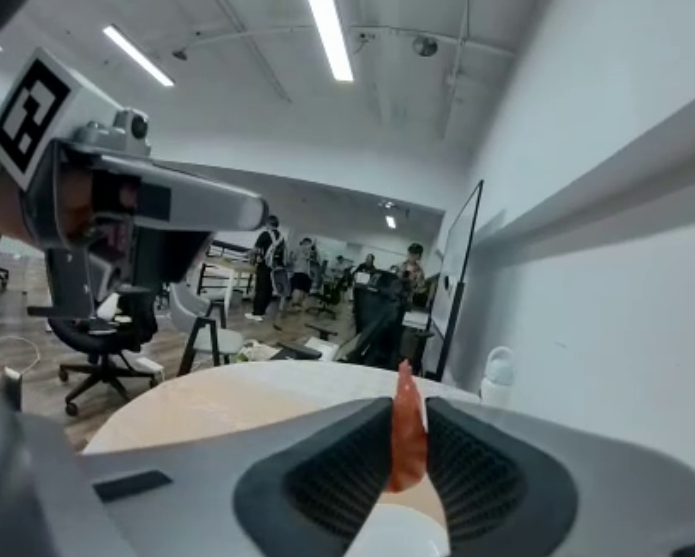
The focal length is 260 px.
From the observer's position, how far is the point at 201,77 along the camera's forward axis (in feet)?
11.183

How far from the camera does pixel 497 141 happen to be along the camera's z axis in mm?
1575

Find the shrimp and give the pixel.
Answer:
[408, 437]

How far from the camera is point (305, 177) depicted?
11.340 ft

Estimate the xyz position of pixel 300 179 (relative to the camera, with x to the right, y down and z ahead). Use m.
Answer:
(-0.673, -1.344, 3.477)

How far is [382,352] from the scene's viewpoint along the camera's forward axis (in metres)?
1.752

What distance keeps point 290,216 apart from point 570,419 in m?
5.242

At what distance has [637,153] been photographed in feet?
1.006

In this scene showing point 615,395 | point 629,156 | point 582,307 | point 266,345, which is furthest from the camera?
point 266,345

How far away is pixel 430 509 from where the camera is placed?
296mm

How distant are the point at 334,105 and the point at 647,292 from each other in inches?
162.12

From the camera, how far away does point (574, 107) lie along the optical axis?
0.542 meters

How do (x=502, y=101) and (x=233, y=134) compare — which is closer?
(x=502, y=101)

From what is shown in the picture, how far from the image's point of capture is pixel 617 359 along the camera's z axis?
409 mm

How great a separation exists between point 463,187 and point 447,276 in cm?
200.9

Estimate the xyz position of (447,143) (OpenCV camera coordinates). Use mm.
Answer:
(1264, -1821, 3019)

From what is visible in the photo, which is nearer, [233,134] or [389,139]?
[389,139]

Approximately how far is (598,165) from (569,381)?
2.139 feet
